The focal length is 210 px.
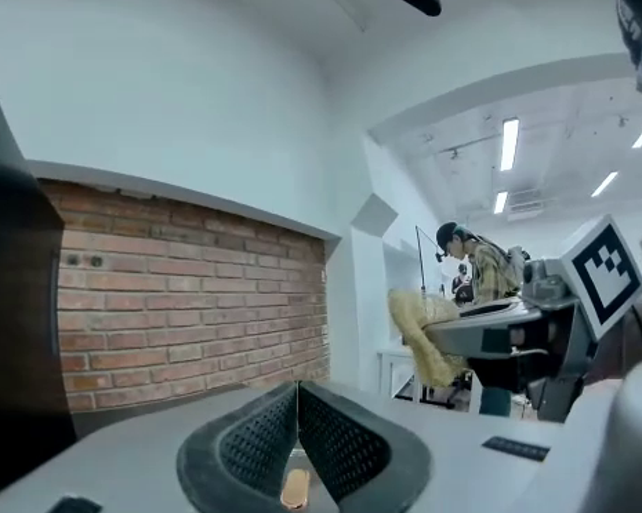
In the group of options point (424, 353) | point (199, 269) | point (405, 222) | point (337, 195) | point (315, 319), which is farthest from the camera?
point (405, 222)

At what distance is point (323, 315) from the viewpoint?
1.16 m

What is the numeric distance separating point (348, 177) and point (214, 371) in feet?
3.93

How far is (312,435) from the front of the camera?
81 millimetres

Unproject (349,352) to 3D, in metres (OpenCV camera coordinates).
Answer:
(0.168, 0.524, 1.075)

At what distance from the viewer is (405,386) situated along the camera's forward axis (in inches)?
81.19

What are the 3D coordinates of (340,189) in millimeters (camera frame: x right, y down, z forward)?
(119, -402, 1241)

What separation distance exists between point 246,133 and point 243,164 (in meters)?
0.17

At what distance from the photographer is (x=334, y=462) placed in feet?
0.21

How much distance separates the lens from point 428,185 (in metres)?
3.61

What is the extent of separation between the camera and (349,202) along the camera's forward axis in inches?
46.97

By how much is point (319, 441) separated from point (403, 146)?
3.27 m

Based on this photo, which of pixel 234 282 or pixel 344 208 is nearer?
pixel 234 282

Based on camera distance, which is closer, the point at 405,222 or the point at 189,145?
the point at 189,145

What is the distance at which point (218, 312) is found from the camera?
0.69 metres

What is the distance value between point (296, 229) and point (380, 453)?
1.00 meters

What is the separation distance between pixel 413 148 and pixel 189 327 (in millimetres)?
3250

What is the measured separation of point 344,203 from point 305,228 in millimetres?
330

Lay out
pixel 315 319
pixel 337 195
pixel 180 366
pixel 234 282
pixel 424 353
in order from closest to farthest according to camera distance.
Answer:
pixel 424 353
pixel 180 366
pixel 234 282
pixel 315 319
pixel 337 195

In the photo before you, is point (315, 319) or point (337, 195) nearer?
point (315, 319)

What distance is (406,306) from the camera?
0.581 ft

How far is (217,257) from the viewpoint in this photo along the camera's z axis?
734 millimetres

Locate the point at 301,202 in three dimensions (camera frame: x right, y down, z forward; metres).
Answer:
(-0.088, -0.259, 0.976)
